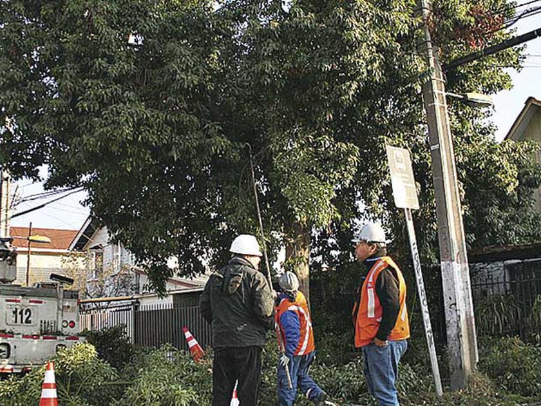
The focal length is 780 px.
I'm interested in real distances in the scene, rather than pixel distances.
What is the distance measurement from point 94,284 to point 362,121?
25.5m

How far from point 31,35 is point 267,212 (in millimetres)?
5296

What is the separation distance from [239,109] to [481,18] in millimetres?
4279

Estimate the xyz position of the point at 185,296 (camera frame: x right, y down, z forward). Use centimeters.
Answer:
(-309, 340, 2831)

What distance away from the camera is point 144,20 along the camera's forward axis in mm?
13005

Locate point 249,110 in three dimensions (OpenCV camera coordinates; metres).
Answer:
(-0.36, -1.60, 13.45)

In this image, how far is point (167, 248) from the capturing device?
13.7 metres

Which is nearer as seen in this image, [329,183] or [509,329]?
[329,183]

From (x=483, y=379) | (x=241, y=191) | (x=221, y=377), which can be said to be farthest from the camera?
(x=241, y=191)

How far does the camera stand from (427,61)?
1216 cm

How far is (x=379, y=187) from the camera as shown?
13907 mm

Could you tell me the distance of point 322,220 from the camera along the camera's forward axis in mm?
11959

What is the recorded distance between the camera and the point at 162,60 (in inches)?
513

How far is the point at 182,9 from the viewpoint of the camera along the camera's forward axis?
44.9ft

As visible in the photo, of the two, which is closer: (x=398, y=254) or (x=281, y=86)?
(x=281, y=86)

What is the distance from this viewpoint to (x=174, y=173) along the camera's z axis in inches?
541

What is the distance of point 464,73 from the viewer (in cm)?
1347

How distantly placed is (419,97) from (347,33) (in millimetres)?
2558

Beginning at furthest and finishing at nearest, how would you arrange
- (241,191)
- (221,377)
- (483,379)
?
(241,191) → (483,379) → (221,377)

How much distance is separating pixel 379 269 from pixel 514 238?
1037cm

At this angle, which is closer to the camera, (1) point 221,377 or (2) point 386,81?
(1) point 221,377

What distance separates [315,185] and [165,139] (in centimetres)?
244

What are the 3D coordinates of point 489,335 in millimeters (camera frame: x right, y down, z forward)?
(4103, 2481, 14840)
